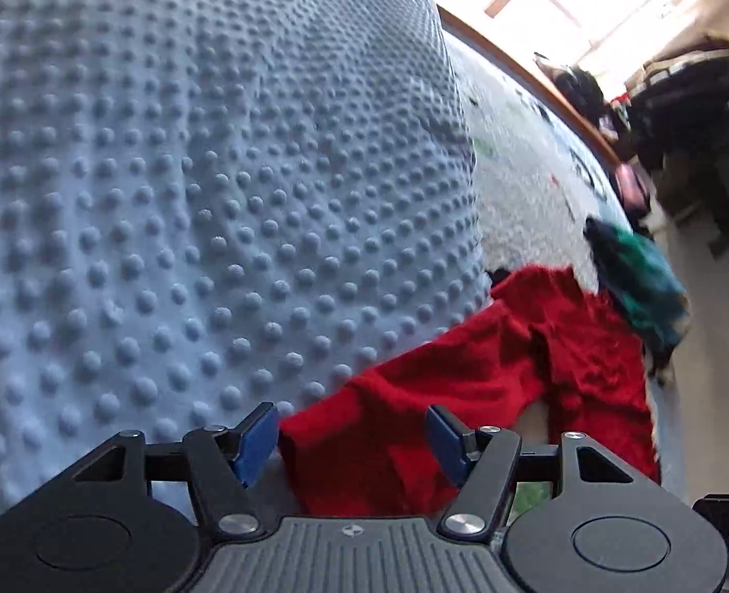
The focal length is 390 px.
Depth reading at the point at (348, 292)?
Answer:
roughly 24.5cm
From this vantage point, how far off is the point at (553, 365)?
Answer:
roughly 46.6cm
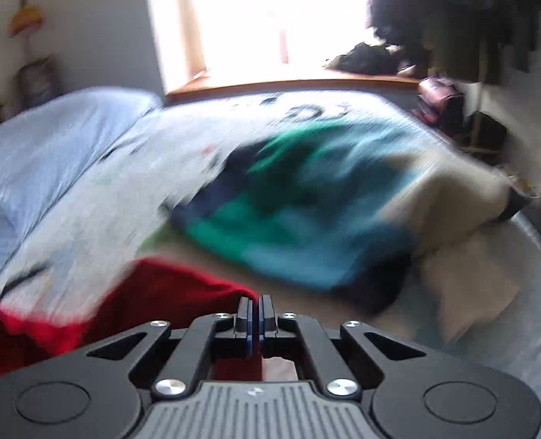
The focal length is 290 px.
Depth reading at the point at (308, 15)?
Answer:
roughly 196.2cm
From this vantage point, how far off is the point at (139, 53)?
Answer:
roughly 137.4cm
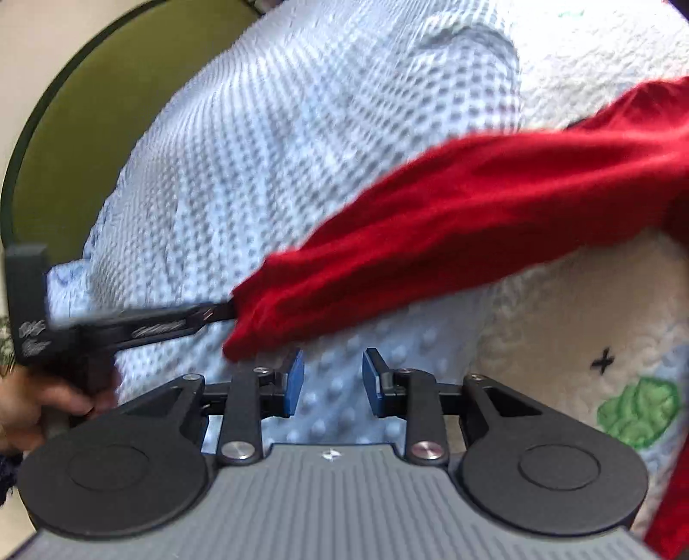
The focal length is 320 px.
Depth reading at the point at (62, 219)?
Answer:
roughly 82.2cm
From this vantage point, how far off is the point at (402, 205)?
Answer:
roughly 21.4cm
